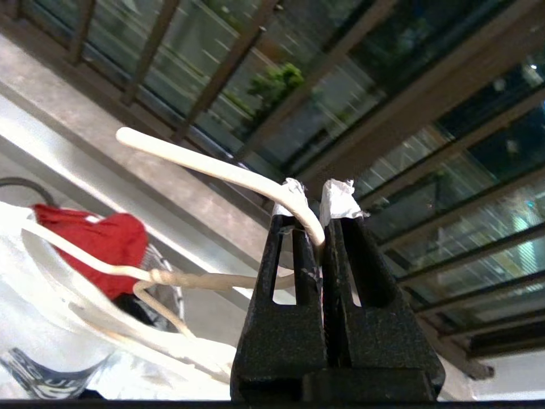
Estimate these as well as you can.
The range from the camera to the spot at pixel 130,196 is 0.894 m.
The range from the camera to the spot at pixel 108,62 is 0.766 m.
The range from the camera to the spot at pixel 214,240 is 0.868 m.
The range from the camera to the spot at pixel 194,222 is 0.844 m.
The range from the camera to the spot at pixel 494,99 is 0.553 m.
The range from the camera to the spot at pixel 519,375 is 0.979 m.
